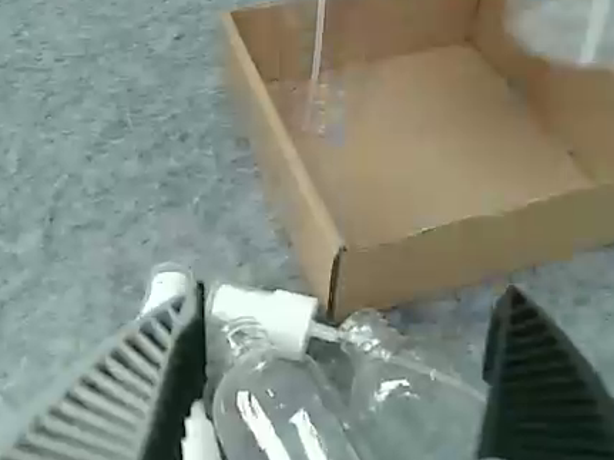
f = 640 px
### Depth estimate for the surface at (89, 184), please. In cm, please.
About 36.4 cm

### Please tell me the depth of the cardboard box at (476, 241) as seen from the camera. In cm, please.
About 28.7 cm

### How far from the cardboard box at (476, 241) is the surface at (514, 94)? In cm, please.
About 16.2 cm

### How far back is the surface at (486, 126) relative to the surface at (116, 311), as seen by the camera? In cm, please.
About 8.0 cm

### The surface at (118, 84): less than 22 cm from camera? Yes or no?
No

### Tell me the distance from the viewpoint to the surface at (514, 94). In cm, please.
About 41.0 cm

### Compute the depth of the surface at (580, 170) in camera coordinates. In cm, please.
About 37.1 cm

